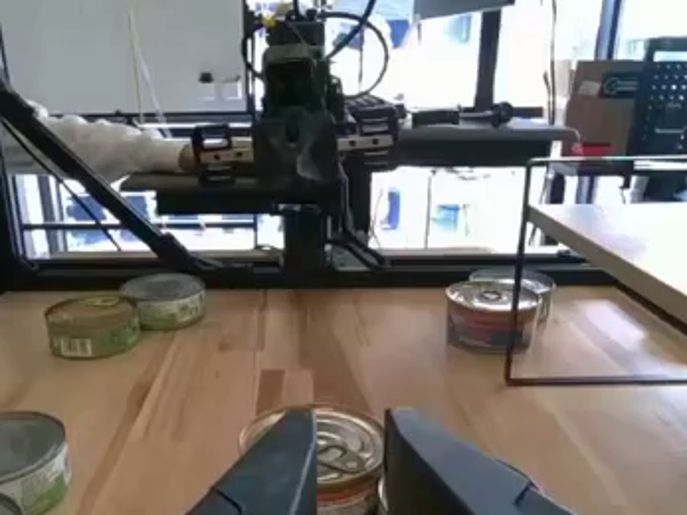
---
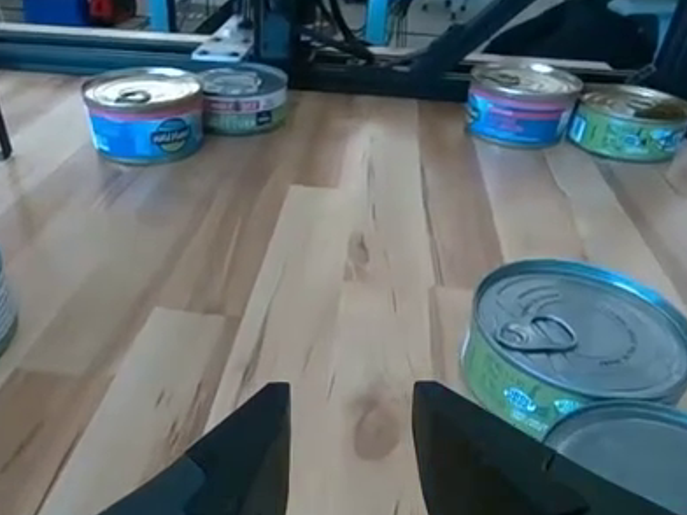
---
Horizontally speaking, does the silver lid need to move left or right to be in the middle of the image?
Left.
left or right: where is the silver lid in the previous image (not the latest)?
Left.
